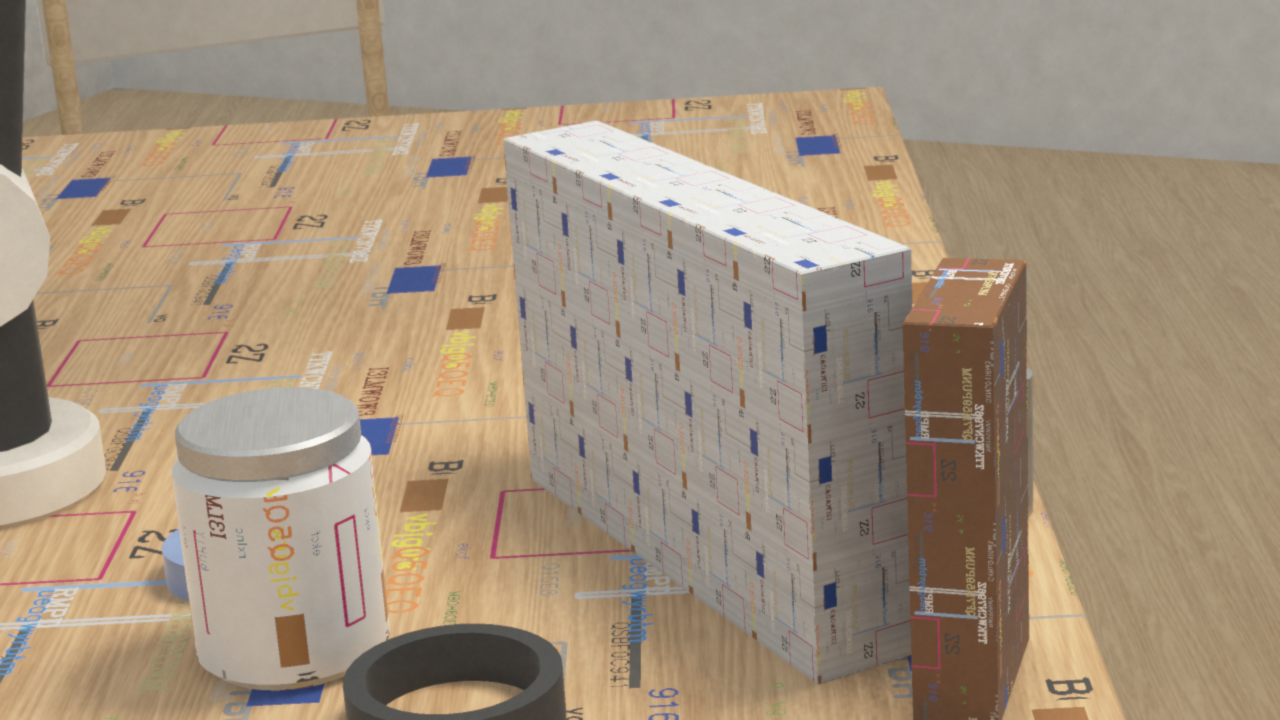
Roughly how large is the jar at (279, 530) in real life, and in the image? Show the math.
True span ~ 13.8 cm
Endpoints: (262, 389), (299, 687)
Apparent span = sqrt((299 - 262)**2 + (687 - 389)**2) = 300 px
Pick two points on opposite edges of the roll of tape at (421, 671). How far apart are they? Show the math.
True span ~ 9.5 cm
Endpoints: (346, 671), (562, 671)
Apparent span = 562 - 346 = 216 px
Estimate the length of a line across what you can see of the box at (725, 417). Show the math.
True span ~ 22.2 cm
Endpoints: (704, 164), (743, 630)
Apparent span = sqrt((743 - 704)**2 + (630 - 164)**2) = 468 px
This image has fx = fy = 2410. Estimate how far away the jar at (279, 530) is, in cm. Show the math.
Distance from the camera = focal length * true span / apparent span = 2410 * 13.8 / 300 = 110.9 cm
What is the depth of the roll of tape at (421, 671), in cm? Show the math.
Distance from the camera = focal length * true span / apparent span = 2410 * 9.5 / 216 = 106.0 cm
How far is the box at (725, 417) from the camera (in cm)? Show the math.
Distance from the camera = focal length * true span / apparent span = 2410 * 22.2 / 468 = 114.3 cm
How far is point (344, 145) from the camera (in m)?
2.019
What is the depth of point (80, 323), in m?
1.608
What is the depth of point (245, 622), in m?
1.069
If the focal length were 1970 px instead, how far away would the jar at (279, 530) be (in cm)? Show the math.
Distance from the camera = focal length * true span / apparent span = 1970 * 13.8 / 300 = 90.6 cm
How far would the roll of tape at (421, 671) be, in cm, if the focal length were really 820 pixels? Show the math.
Distance from the camera = focal length * true span / apparent span = 820 * 9.5 / 216 = 36.1 cm
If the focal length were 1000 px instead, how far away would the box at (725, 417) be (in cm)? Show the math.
Distance from the camera = focal length * true span / apparent span = 1000 * 22.2 / 468 = 47.4 cm
